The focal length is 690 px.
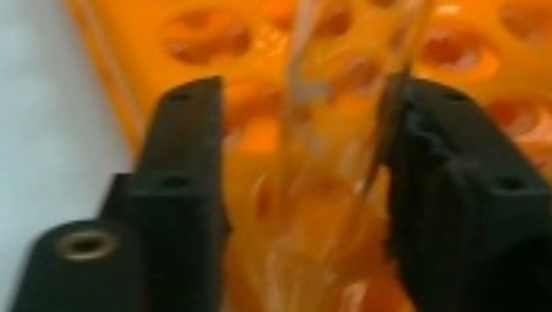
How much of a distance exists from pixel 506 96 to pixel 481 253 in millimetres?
67

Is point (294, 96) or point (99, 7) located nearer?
point (294, 96)

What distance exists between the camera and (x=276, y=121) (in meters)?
0.123

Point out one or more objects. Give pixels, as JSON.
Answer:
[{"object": "clear open test tube", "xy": [351, 33]}]

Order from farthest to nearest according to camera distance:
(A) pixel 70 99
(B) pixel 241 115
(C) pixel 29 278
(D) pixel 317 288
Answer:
1. (A) pixel 70 99
2. (B) pixel 241 115
3. (D) pixel 317 288
4. (C) pixel 29 278

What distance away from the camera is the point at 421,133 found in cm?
8.6

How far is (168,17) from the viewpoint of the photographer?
13.9 centimetres

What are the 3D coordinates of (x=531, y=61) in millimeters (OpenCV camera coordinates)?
(51, -19, 138)

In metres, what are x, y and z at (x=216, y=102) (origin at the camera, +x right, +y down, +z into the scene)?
(-0.008, -0.007, 0.094)

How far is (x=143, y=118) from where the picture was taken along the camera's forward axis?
0.420 feet

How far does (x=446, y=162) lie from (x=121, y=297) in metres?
0.039

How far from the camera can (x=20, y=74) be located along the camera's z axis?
0.192 meters

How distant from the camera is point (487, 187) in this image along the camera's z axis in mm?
72

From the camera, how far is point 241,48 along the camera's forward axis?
136 mm

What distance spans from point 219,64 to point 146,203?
0.208 ft

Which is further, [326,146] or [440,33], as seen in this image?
[440,33]

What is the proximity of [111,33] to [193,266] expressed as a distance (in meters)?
0.077

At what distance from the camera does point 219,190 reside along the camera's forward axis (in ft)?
0.268
